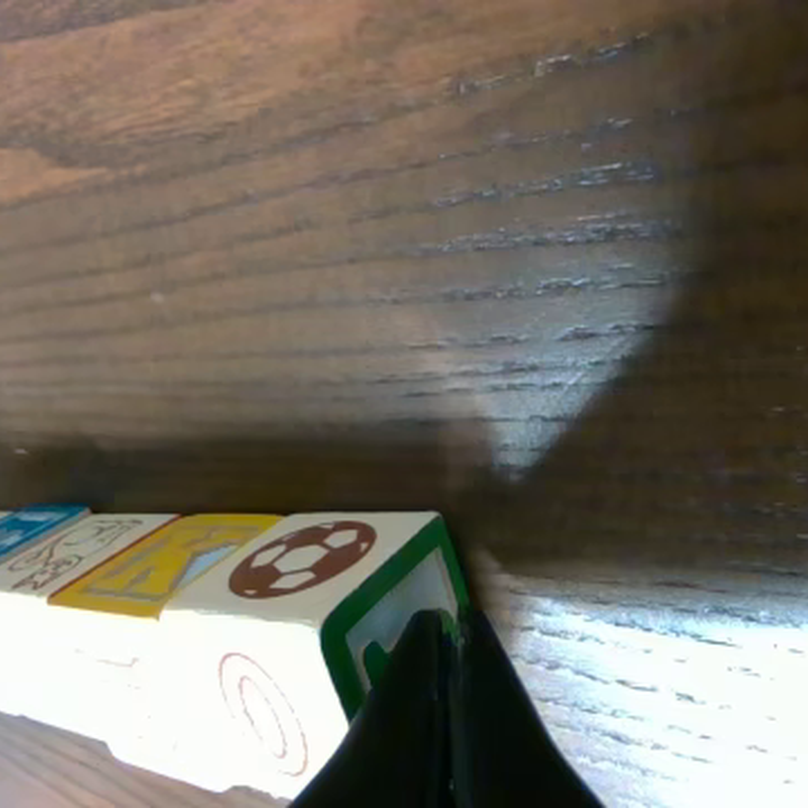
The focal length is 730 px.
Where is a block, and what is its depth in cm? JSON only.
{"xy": [281, 629], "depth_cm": 8.6}
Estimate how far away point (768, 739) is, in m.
0.093
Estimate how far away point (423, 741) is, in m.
0.064
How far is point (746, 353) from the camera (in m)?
0.078
